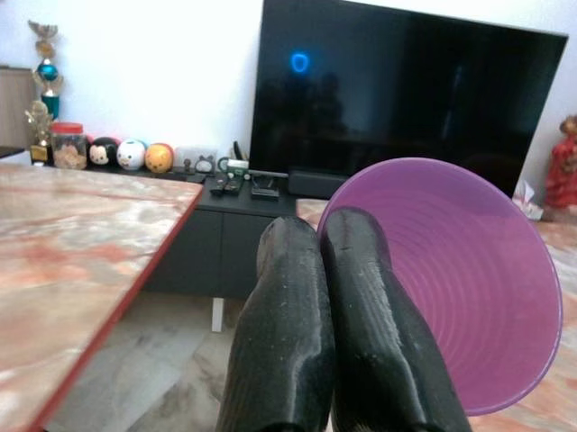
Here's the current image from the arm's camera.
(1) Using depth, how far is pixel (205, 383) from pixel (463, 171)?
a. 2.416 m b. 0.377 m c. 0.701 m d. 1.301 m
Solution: d
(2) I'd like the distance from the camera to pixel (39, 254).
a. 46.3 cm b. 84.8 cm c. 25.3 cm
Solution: a
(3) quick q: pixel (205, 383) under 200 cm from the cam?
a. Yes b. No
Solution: a
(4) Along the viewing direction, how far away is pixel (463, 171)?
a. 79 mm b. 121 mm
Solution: b
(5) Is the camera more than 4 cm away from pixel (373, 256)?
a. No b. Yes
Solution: b
